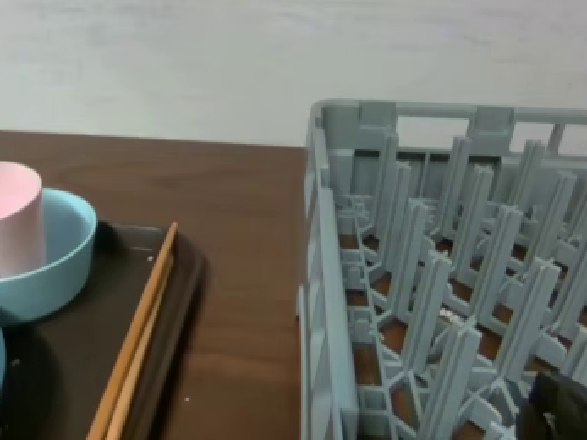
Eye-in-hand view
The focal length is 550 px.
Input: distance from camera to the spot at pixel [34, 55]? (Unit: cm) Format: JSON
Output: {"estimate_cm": 57.8}
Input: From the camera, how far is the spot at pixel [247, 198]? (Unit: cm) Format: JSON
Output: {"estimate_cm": 51.2}
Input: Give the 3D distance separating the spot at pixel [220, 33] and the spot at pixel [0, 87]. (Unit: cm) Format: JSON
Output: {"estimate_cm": 26.4}
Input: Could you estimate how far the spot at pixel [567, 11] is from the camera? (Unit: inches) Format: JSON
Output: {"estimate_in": 21.6}
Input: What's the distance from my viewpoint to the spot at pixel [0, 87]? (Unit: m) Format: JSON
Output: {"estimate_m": 0.597}
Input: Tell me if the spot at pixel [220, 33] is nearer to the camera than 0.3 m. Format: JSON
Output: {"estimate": false}
